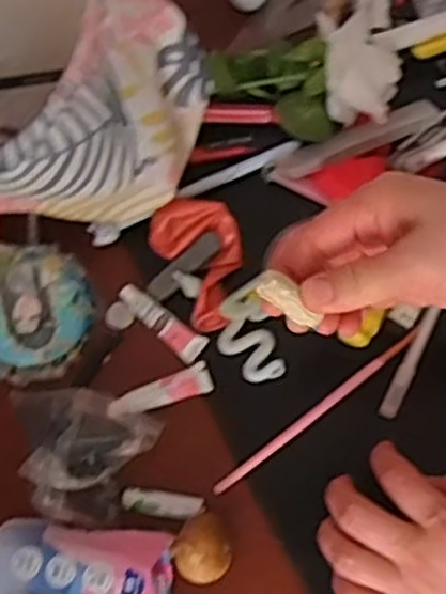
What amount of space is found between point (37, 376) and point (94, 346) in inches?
1.55

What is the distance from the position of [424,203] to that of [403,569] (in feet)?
0.679

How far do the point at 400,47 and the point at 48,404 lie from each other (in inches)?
13.03

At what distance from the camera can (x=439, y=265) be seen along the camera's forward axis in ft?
1.110

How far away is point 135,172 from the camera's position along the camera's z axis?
493 mm

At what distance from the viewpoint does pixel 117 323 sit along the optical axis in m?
0.533

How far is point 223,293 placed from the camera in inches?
20.71

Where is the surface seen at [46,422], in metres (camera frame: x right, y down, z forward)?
(-0.105, 0.076, 0.497)

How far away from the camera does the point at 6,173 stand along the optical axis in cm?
43.8

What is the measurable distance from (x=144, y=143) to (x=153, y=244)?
0.078 metres

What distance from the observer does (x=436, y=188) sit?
35.5 centimetres

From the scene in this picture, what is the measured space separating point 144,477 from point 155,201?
176 millimetres

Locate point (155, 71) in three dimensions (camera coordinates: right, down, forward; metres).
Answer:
(-0.039, -0.135, 0.488)

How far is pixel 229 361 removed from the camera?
51.8cm

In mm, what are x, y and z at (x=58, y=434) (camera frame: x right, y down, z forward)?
(-97, 83, 493)

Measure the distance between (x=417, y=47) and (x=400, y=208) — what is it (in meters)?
0.245

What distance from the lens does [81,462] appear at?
48.2cm

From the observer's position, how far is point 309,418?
0.502 m
